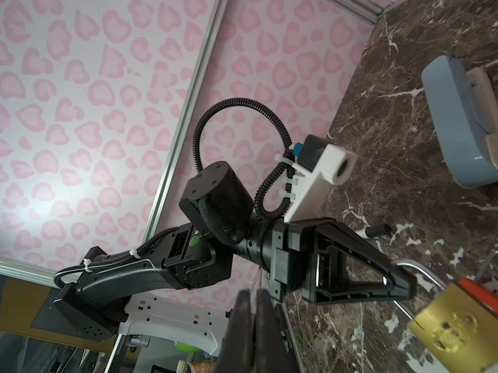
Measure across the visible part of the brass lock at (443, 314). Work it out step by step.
True size ≈ 4.4 cm
Edges: (419, 338), (466, 292)
Apparent size = √((466 - 419)² + (338 - 292)²) = 66 px
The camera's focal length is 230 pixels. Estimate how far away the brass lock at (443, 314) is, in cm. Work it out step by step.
Distance = focal length · true size / apparent size = 230 · 4.4 / 66 = 15.3 cm
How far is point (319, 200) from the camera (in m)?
0.237
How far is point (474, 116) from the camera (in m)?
0.247
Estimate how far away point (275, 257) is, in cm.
21.1
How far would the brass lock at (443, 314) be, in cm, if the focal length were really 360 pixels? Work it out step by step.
Distance = focal length · true size / apparent size = 360 · 4.4 / 66 = 24.0 cm
